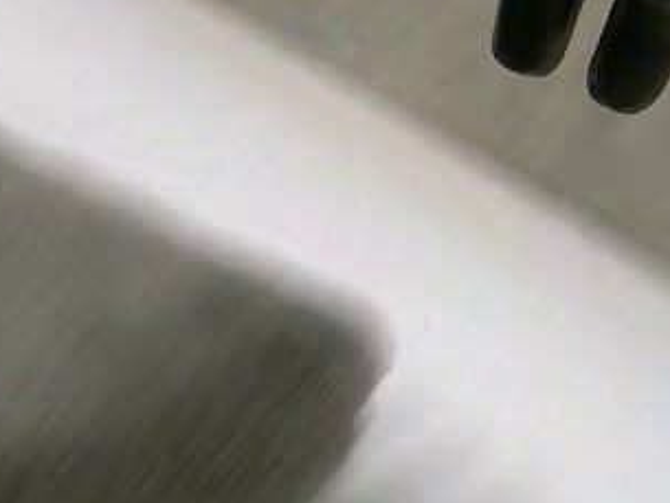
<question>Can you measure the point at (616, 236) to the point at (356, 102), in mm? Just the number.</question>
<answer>223</answer>
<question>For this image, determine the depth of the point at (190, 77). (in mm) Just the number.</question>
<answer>631</answer>
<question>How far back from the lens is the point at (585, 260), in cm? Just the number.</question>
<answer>59.5</answer>
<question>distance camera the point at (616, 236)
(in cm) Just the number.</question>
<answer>65.2</answer>
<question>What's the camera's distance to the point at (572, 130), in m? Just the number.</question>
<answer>0.661</answer>
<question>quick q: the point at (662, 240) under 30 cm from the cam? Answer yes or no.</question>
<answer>No</answer>
